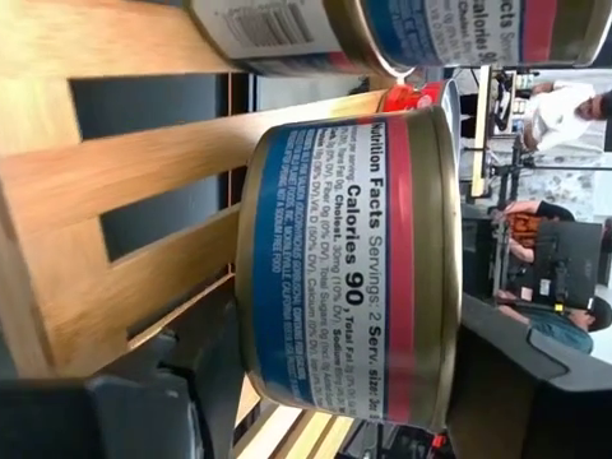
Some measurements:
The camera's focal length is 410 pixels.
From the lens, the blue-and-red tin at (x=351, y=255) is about 0.080 m away.
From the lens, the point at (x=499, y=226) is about 2.684 m away.
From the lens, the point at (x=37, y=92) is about 0.069 m away.
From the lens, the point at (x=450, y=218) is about 0.078 m away.
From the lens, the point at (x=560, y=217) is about 2.692 m away.
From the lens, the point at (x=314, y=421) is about 0.190 m away.
